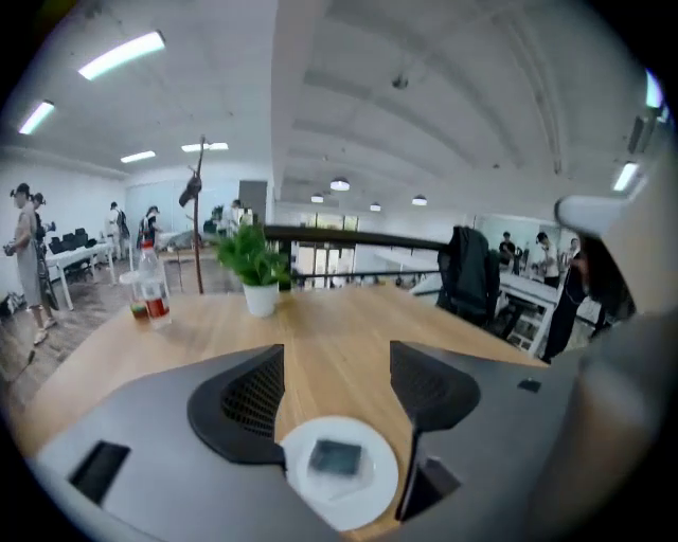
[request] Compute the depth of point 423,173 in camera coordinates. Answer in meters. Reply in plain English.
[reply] About 5.33 m from the camera.
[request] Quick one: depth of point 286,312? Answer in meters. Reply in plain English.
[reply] Maybe 0.50 m.
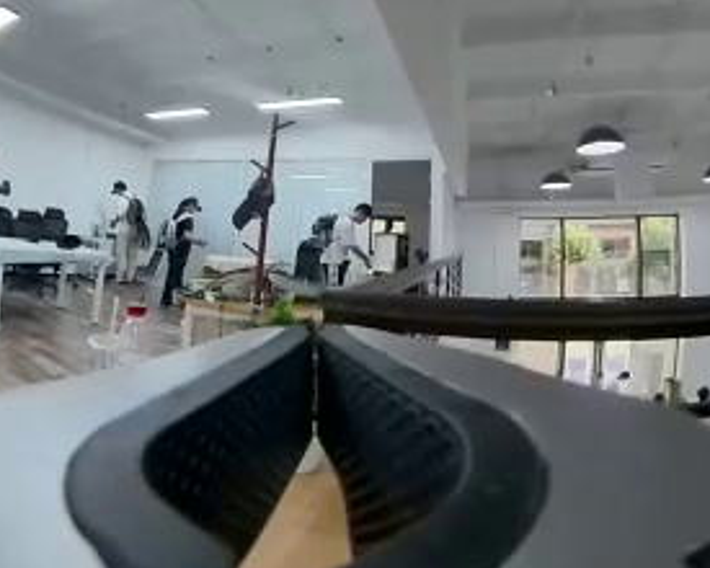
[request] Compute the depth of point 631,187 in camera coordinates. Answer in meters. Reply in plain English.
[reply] About 6.29 m from the camera.
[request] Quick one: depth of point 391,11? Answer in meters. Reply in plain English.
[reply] Maybe 1.46 m.
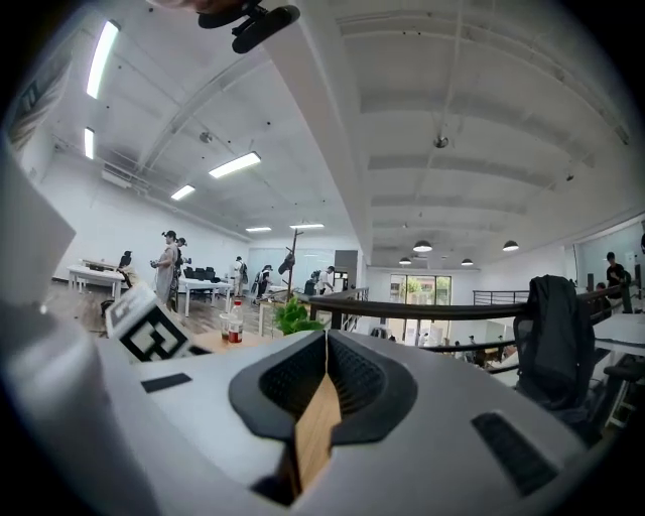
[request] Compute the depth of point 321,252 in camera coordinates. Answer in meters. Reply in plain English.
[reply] About 6.66 m from the camera.
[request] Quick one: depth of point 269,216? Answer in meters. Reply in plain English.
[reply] Maybe 6.56 m.
